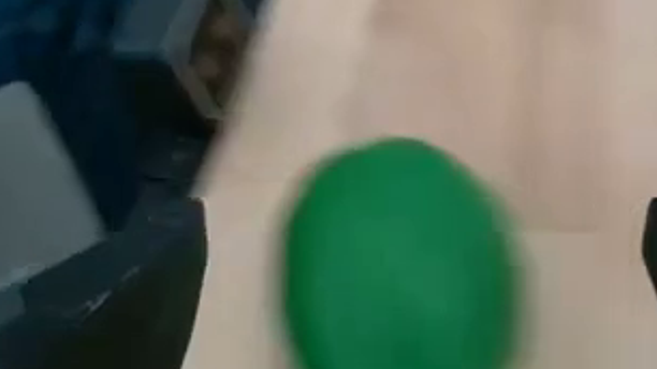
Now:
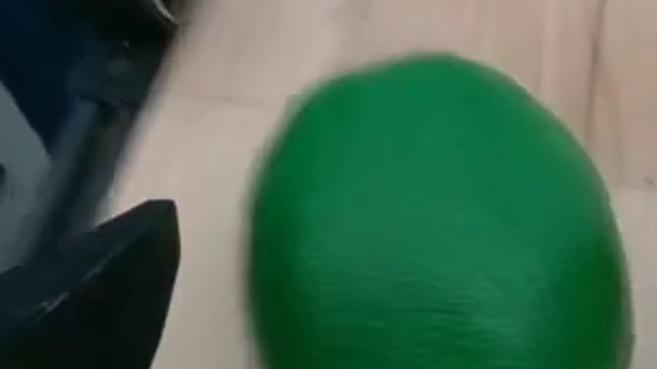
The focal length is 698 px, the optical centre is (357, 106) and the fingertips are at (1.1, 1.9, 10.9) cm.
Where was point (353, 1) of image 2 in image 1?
[350, 104]
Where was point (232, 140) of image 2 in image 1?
[260, 205]
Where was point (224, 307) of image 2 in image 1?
[258, 321]
